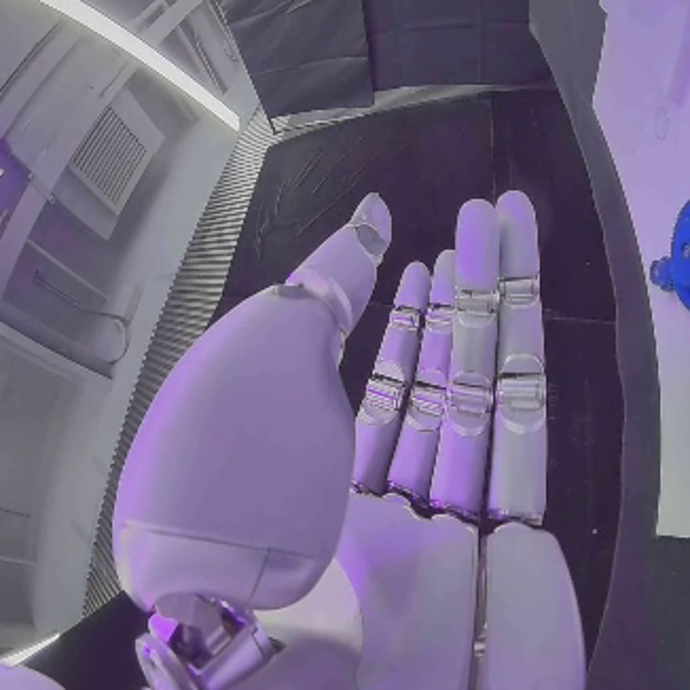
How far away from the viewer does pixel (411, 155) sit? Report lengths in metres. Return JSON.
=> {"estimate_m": 0.938}
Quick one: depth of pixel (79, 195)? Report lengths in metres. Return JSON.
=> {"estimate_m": 1.127}
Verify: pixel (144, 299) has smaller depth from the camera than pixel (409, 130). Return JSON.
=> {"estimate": false}
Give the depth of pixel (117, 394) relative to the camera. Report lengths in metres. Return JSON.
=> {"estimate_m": 1.254}
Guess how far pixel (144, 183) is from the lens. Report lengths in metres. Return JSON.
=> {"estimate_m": 1.484}
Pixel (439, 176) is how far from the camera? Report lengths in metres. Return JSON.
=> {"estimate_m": 0.872}
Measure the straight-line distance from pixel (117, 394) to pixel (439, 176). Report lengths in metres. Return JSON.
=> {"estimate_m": 1.737}
